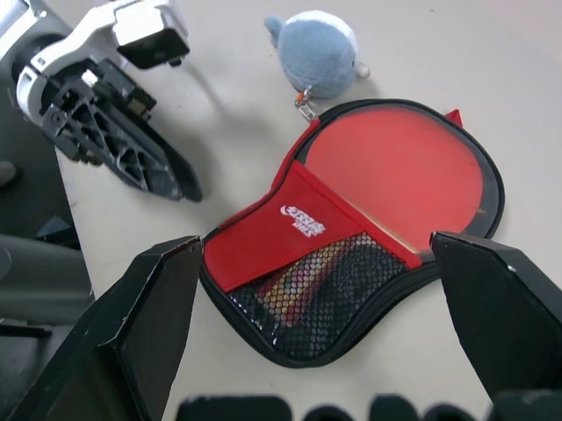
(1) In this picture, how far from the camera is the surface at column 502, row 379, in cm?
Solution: Roughly 7.0 centimetres.
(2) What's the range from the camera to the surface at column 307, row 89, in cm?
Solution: Roughly 33.0 centimetres.
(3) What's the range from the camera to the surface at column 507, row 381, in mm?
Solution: Roughly 69 millimetres.
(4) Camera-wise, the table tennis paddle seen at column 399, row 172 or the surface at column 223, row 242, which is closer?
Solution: The surface at column 223, row 242.
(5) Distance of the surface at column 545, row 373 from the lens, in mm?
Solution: Roughly 63 millimetres.
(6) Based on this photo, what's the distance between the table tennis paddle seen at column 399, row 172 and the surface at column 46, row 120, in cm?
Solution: Roughly 26.0 centimetres.
